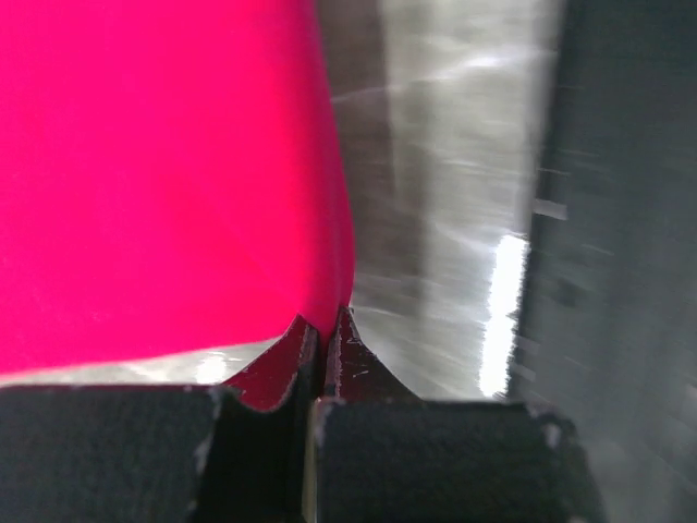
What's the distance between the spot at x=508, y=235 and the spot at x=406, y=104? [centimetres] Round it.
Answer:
It's about 6 cm.
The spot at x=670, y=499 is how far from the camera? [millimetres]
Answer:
Around 161 mm.
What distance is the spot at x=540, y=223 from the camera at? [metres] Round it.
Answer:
That's 0.16 m.
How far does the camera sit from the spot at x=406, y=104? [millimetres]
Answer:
159 mm.
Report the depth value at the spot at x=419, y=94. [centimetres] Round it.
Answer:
It's roughly 16 cm from the lens.
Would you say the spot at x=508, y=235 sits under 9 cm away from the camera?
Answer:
no
